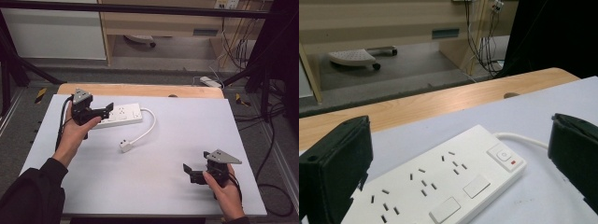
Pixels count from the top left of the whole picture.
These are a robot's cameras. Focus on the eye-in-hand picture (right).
camera depth of pixel <417, 194> ... 203 mm.
pixel <507, 214> vs pixel <458, 109> closest ... Pixel <507, 214>.
distant one of pixel <502, 55>, the power strip at <441, 186> ... Pixel <502, 55>.
depth at pixel <377, 18> ... 1166 mm.
pixel <556, 181> depth estimate ... 265 mm.
pixel <371, 186> distance to camera ... 204 mm.
distance between pixel <458, 109> and pixel <377, 18> ... 1040 mm.
